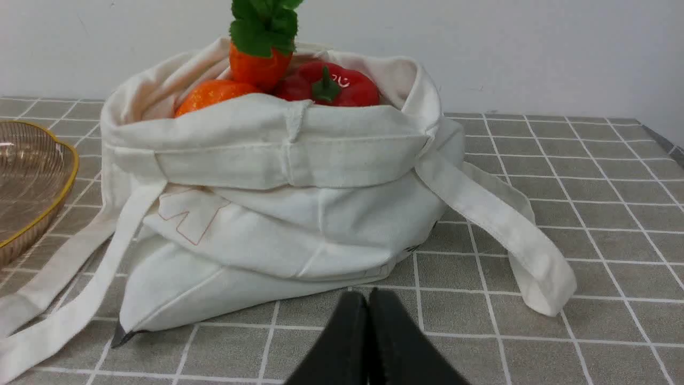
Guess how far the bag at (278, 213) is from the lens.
Roughly 0.284 meters.
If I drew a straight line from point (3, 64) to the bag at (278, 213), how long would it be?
roughly 0.490 meters
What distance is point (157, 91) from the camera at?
0.321 meters or so.
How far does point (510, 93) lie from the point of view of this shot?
Approximately 0.568 meters.
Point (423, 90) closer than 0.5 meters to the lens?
Yes
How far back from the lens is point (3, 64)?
Its depth is about 0.570 meters.
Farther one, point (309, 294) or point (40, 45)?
My answer is point (40, 45).
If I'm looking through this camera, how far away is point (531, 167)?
It's about 0.479 meters away.
